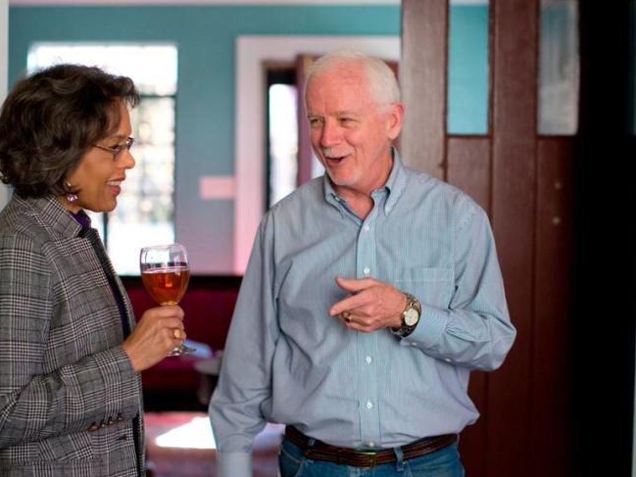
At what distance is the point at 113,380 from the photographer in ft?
5.67

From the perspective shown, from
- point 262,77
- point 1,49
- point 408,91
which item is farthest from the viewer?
point 262,77

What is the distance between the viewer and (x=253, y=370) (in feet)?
7.10

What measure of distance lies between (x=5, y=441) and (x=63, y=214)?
1.29 feet

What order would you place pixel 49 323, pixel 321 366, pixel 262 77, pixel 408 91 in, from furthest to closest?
pixel 262 77 > pixel 408 91 > pixel 321 366 > pixel 49 323

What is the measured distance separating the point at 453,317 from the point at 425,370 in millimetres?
134

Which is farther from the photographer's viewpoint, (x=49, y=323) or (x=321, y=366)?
(x=321, y=366)

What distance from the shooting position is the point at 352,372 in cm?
203

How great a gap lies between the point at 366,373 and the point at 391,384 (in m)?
0.05

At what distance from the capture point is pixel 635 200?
346 centimetres

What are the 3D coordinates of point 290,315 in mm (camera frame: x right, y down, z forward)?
(-57, 159, 2125)

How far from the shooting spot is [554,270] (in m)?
3.49

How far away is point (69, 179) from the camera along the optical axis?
1779mm

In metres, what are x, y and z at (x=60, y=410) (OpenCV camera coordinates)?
(-0.42, 0.28, 1.66)

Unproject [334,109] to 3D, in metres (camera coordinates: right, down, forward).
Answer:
(0.03, -0.25, 2.03)

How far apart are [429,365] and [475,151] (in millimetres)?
1542

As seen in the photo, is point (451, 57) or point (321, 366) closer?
point (321, 366)

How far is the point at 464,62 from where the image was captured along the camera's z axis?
3481mm

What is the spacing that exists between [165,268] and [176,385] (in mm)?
4794

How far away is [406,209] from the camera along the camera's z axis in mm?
2110

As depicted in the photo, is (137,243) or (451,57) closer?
(451,57)

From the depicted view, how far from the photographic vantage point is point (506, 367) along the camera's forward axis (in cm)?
350

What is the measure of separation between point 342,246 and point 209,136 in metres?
6.49
